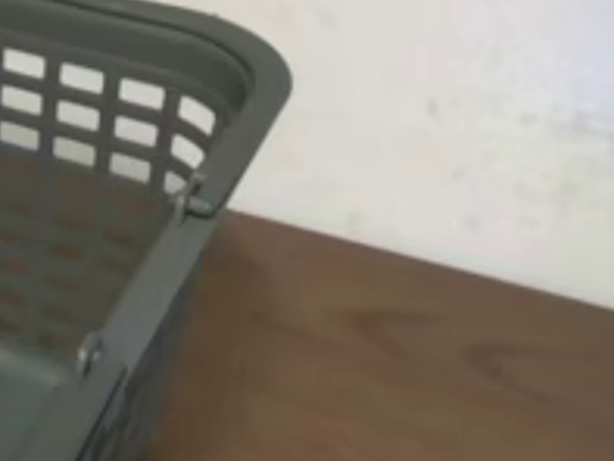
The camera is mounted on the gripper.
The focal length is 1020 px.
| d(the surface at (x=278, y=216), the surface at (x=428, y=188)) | 12.5 cm. |
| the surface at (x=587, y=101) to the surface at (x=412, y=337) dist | 20.9 cm. |
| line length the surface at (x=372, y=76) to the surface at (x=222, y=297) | 20.3 cm. |
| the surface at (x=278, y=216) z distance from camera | 88.2 cm. |
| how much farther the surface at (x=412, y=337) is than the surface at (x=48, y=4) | 27.1 cm. |
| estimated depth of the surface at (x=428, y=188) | 84.2 cm. |
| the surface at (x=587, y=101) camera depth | 78.2 cm. |
